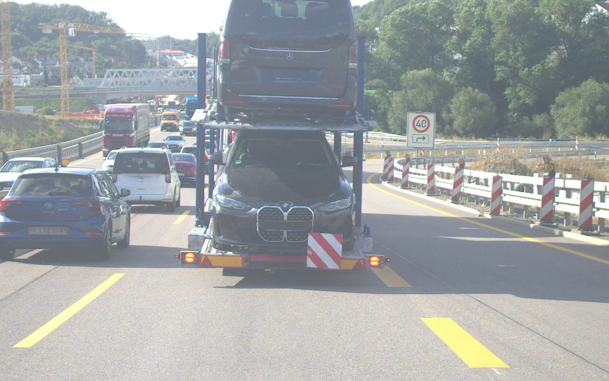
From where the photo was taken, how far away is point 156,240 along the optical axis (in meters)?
23.2

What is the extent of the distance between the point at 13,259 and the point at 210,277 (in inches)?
145

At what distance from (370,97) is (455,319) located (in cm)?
676

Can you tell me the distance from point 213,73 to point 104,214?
105 inches

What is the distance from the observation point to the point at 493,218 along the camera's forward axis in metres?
31.9

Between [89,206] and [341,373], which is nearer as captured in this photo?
[341,373]

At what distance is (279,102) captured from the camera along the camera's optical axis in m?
15.0

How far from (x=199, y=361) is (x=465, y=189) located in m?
30.5

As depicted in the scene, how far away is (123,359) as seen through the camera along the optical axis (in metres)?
9.44

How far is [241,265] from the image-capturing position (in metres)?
14.6

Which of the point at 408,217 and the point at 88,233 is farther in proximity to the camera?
the point at 408,217

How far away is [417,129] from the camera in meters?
53.0

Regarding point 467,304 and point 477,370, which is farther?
point 467,304

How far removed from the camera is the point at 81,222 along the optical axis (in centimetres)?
1756

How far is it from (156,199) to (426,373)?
24.4 m

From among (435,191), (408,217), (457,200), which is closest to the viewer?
(408,217)

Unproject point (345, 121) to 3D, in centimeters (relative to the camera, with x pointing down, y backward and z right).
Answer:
(-93, -1601, 55)

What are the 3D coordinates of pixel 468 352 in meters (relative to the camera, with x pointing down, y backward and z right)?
(1.34, -9.90, 1.37)

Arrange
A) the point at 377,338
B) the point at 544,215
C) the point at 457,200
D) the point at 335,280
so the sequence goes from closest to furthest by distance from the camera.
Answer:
the point at 377,338
the point at 335,280
the point at 544,215
the point at 457,200

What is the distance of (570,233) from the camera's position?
25.4 metres

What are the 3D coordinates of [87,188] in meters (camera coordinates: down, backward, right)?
(-0.04, -17.69, -3.24)

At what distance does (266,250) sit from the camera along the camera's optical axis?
16.1 m

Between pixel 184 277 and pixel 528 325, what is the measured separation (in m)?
5.85
